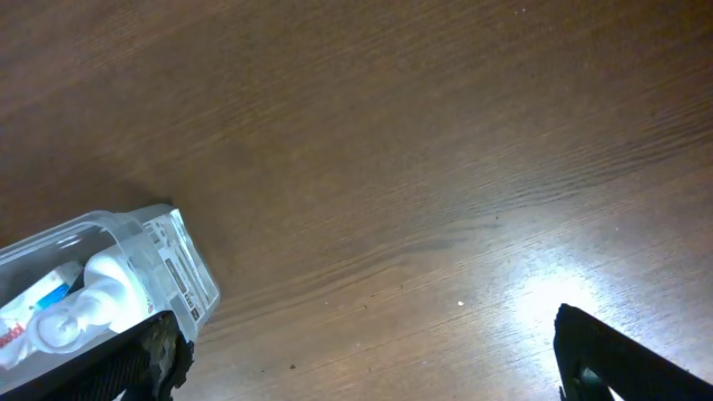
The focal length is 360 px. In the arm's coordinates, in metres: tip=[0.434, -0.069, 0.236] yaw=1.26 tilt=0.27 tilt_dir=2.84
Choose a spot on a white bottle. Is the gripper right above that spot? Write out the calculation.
White bottle: at (109, 305)
Going straight down, the gripper lands at: (355, 194)
Offset right in the image: about -0.167 m
Offset up in the image: about -0.062 m
Image right, in the arm's axes = (cos(yaw), sin(yaw)) = (cos(1.26), sin(1.26)) = (0.306, 0.952)
Image up, in the arm's axes = (-sin(yaw), cos(yaw)) = (-0.952, 0.306)
Move = offset right * image right + offset up * image up = -0.167 * (0.306, 0.952) + (-0.062) * (-0.952, 0.306) = (0.008, -0.178) m
Target = tip + move = (0.434, -0.069) + (0.008, -0.178) = (0.442, -0.247) m
Distance to move = sqrt(0.008^2 + (-0.178)^2) = 0.178 m
Lined up (within 0.02 m)? 0.178 >= 0.02, so no
